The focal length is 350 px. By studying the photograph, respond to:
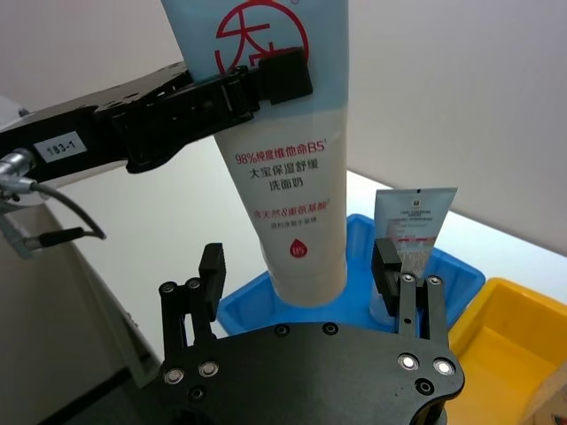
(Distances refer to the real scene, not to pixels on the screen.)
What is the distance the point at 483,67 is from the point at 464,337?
14.73 inches

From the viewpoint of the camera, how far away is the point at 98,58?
0.698 meters

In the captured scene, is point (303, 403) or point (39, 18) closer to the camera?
point (303, 403)

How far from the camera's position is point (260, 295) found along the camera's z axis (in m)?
0.377

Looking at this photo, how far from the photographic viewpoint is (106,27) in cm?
68.2

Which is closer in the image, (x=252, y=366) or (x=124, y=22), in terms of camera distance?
(x=252, y=366)

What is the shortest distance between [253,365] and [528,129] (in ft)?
1.728

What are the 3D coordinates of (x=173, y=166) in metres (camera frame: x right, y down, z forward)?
(-0.245, -0.097, 0.758)

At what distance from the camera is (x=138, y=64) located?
2.501 ft

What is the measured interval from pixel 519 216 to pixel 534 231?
0.097ft

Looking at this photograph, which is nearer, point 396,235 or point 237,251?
point 396,235

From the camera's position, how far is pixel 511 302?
35.2 centimetres

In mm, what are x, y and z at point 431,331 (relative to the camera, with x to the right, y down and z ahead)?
(55, 45, 130)

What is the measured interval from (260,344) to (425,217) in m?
0.251

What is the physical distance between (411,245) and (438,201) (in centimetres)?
4.9

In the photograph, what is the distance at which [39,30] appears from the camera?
2.010 feet

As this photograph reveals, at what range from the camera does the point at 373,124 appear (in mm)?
653

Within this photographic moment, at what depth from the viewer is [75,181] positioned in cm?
72.2

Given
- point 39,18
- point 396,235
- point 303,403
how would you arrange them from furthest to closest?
point 39,18 > point 396,235 > point 303,403

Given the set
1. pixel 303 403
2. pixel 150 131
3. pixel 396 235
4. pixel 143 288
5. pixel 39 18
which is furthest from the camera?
pixel 39 18

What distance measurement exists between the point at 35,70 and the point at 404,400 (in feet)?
2.606

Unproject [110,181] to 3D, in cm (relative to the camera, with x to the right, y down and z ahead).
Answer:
(-36.0, -6.1, 71.3)

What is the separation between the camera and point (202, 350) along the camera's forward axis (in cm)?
11.4
